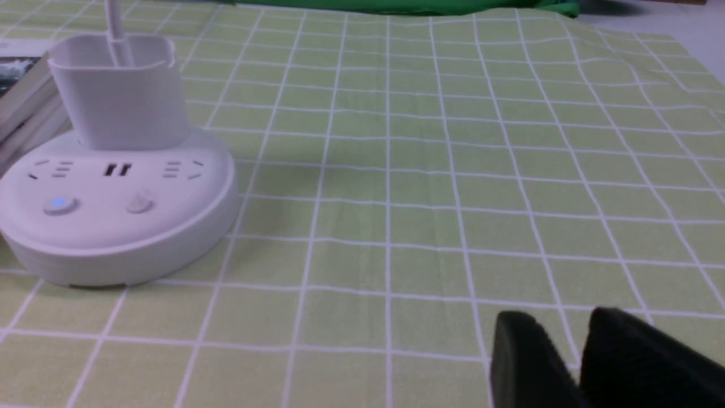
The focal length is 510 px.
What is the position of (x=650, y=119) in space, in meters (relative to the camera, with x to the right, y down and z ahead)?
(0.241, -0.081, 0.449)

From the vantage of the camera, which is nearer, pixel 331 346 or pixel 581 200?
pixel 331 346

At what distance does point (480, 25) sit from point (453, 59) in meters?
0.082

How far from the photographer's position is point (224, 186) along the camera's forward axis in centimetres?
31.3

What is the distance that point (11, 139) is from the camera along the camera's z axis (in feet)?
1.202

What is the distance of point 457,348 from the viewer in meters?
0.270

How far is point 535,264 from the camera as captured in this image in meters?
0.318

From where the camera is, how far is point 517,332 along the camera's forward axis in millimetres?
99

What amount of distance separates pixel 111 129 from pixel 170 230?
0.275 feet

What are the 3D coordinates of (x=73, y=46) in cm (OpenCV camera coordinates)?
(-17.8, -9.9, 30.6)

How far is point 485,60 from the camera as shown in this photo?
1.724ft

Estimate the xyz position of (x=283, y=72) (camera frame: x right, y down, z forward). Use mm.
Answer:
(-85, -133, 487)

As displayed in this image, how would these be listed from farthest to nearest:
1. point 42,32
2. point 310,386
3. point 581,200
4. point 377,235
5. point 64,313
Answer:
1. point 42,32
2. point 581,200
3. point 377,235
4. point 64,313
5. point 310,386

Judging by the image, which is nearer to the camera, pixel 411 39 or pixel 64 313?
pixel 64 313

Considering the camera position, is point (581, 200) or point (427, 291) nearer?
point (427, 291)

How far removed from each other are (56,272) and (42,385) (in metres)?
0.061

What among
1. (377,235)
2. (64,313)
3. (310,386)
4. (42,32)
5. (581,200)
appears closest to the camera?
(310,386)

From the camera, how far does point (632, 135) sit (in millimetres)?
431

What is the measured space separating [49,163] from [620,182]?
0.386 metres

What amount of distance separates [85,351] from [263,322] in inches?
3.40

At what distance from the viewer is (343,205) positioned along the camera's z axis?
34.9 cm

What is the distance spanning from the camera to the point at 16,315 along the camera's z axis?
267 mm
